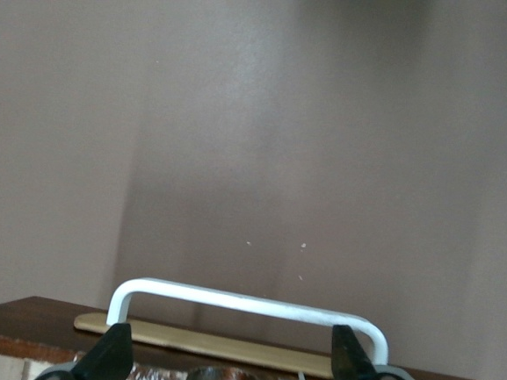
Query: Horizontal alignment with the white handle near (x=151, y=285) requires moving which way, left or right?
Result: Looks like left.
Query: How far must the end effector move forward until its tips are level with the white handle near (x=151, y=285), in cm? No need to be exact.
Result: 4 centimeters along the approach axis.
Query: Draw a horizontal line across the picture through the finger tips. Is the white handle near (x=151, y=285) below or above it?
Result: In the picture, the white handle near (x=151, y=285) is above the finger tips.
